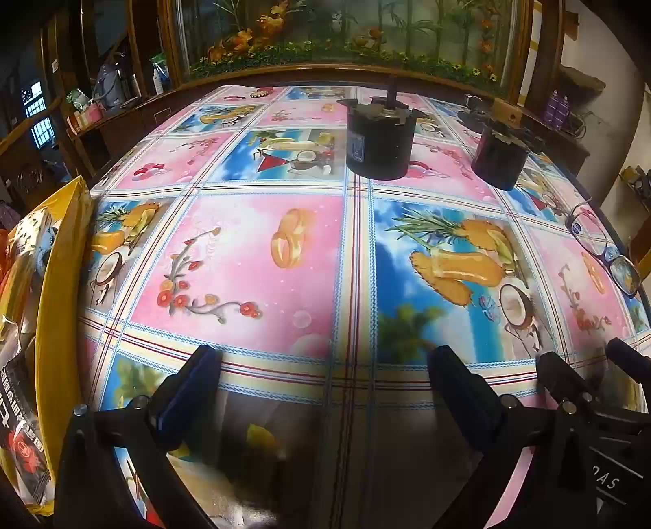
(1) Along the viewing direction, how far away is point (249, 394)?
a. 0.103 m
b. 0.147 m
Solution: a
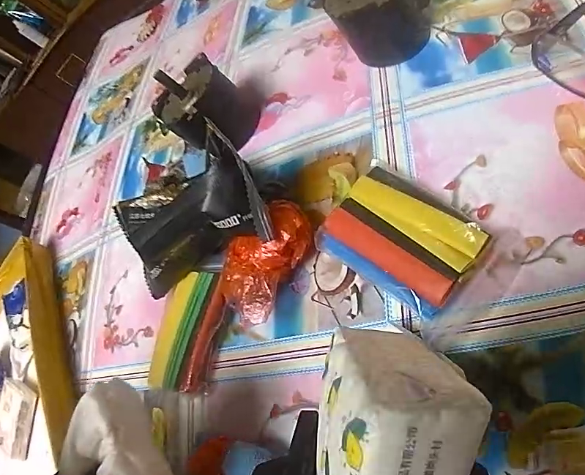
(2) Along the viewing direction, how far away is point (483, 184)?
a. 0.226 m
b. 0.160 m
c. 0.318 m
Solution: a
